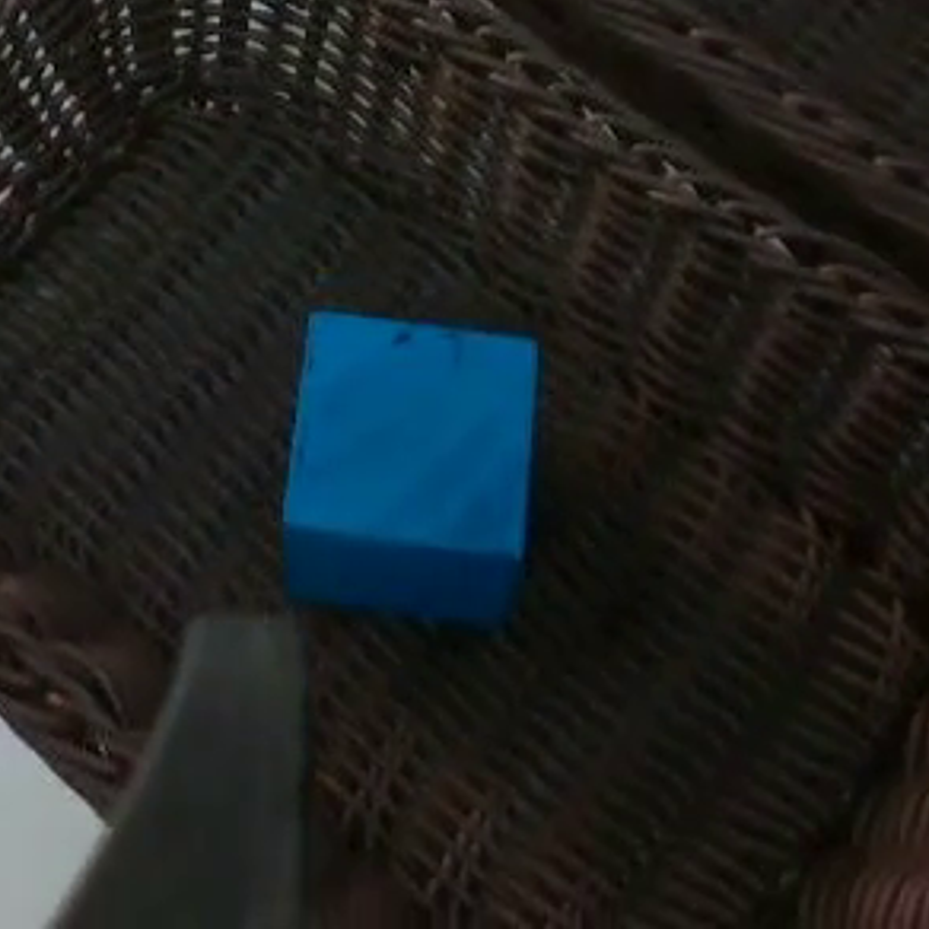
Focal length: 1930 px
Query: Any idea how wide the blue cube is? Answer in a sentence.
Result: A gripper closing on the blue cube needs an opening of about 4.8 centimetres.
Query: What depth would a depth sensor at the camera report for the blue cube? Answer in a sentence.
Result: The distance between the camera and the blue cube comes out to 39.8 centimetres.
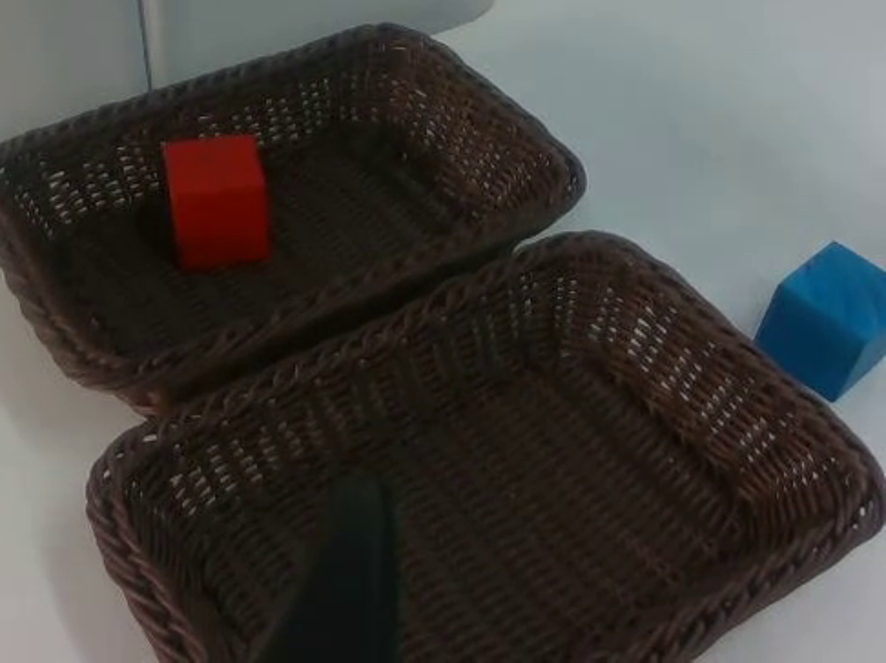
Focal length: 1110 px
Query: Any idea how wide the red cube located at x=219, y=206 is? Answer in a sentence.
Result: A gripper closing on the red cube located at x=219, y=206 needs an opening of about 4.9 centimetres.
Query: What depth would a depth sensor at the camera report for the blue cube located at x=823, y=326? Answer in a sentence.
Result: The distance between the camera and the blue cube located at x=823, y=326 comes out to 54.7 centimetres.
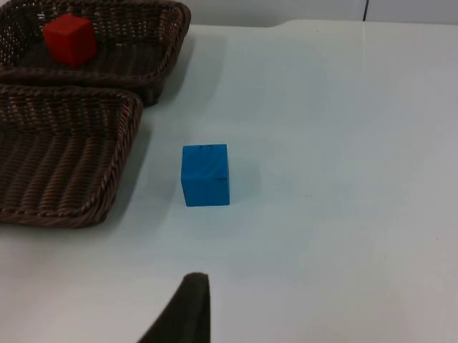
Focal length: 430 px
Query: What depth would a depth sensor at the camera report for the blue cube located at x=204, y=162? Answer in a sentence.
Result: The distance between the camera and the blue cube located at x=204, y=162 comes out to 46.3 centimetres.
